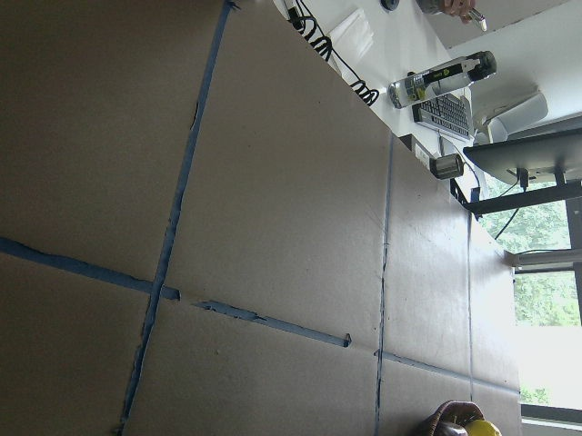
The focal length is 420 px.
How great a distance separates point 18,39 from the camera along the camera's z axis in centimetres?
30.8

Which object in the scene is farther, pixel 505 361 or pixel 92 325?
pixel 505 361

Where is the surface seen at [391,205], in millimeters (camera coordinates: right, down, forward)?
(173, -25, 733)

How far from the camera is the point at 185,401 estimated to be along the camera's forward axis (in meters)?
0.369

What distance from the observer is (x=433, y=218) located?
0.871m

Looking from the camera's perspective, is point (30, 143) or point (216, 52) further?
point (216, 52)

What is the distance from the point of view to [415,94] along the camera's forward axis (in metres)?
1.021

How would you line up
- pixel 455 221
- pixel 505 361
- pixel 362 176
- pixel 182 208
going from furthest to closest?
pixel 505 361 > pixel 455 221 > pixel 362 176 > pixel 182 208

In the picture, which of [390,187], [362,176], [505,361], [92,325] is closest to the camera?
[92,325]

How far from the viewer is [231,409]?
40.6cm

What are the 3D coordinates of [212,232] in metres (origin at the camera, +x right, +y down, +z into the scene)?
(-0.079, 0.012, 0.421)

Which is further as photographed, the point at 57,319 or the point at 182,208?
the point at 182,208

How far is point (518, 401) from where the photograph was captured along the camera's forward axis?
3.771ft

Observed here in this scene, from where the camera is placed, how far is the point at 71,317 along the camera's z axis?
30.8cm

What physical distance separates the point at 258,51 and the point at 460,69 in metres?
0.596

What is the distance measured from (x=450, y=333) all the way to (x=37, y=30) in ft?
2.717

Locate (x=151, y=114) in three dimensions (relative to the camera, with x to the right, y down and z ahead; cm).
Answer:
(-12.8, -9.6, 38.6)

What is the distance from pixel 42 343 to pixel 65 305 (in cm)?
2.9

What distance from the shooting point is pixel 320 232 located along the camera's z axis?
560 mm

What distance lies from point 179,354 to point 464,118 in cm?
134.1

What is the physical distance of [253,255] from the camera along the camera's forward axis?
46.0cm

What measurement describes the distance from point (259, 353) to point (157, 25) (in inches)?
13.53

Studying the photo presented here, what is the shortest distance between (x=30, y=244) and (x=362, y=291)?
0.441 m
